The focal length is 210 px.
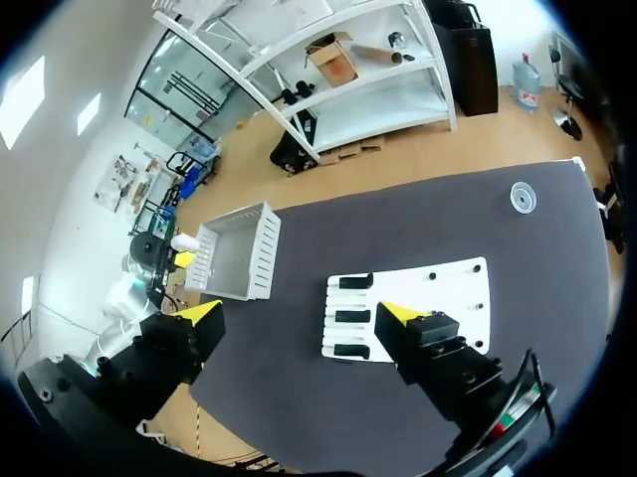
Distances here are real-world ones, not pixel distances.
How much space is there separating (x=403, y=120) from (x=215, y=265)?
1.41 meters

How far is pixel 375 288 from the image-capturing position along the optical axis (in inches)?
13.58

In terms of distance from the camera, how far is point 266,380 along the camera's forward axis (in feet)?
1.27

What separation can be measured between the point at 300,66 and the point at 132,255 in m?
1.65

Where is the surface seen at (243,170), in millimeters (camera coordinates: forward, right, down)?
(2463, -779, -764)

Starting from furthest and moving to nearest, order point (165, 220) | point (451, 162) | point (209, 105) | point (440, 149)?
1. point (165, 220)
2. point (209, 105)
3. point (440, 149)
4. point (451, 162)

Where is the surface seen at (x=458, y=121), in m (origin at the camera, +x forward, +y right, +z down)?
(1.079, 1.111, -0.806)

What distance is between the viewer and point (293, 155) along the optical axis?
5.578ft

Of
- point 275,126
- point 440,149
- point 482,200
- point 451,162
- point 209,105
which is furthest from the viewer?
point 209,105

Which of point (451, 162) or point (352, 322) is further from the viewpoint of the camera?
point (451, 162)

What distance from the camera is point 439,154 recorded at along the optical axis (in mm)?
1108

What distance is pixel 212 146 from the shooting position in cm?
296.2

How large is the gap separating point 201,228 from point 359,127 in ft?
4.24

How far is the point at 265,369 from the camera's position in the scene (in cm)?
40.0

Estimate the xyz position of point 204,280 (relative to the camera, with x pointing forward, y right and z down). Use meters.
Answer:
(0.649, -0.348, 0.168)

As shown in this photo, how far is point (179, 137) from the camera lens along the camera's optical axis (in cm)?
347.9

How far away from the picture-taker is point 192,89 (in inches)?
102.43

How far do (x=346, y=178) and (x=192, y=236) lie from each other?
2.23 metres

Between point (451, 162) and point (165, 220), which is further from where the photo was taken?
point (165, 220)

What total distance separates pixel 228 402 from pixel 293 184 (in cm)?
164.5

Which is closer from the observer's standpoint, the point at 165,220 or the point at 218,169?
the point at 218,169

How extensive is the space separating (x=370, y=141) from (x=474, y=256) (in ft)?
4.58

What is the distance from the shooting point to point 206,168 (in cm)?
285.8
